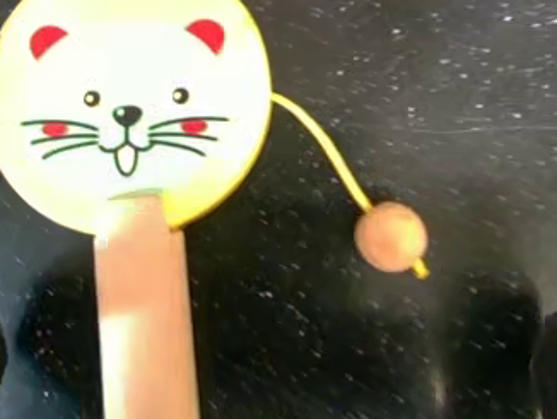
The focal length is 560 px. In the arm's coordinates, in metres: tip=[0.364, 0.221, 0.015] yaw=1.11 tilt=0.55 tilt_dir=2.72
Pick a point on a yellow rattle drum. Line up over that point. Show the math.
Yellow rattle drum: pixel (130, 103)
Going straight down, the gripper lands at: (271, 308)
Error right in the image ≈ -0.024 m
Error up in the image ≈ 0.036 m
Image right, in the arm's axes = (cos(yaw), sin(yaw)) = (cos(1.11), sin(1.11)) = (0.445, 0.896)
Image up, in the arm's axes = (-sin(yaw), cos(yaw)) = (-0.896, 0.445)
Move = error right × image right + error up × image up = -0.024 × (0.445, 0.896) + 0.036 × (-0.896, 0.445) = (-0.043, -0.005) m
Target = tip + move = (0.364, 0.221) + (-0.043, -0.005) = (0.321, 0.216) m
Distance to move = √((-0.043)² + (-0.005)²) = 0.043 m
Lined up to begin with (within 0.02 m)? 0.043 ≥ 0.02, so no
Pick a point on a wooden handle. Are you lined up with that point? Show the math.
Wooden handle: pixel (146, 327)
Going straight down, the gripper lands at: (271, 308)
Error right in the image ≈ -0.019 m
Error up in the image ≈ 0.002 m
Image right, in the arm's axes = (cos(yaw), sin(yaw)) = (cos(1.11), sin(1.11)) = (0.445, 0.896)
Image up, in the arm's axes = (-sin(yaw), cos(yaw)) = (-0.896, 0.445)
Move = error right × image right + error up × image up = -0.019 × (0.445, 0.896) + 0.002 × (-0.896, 0.445) = (-0.010, -0.016) m
Target = tip + move = (0.364, 0.221) + (-0.010, -0.016) = (0.354, 0.205) m
Distance to move = √((-0.010)² + (-0.016)²) = 0.019 m
Lined up (within 0.02 m)? 0.019 < 0.02, so yes
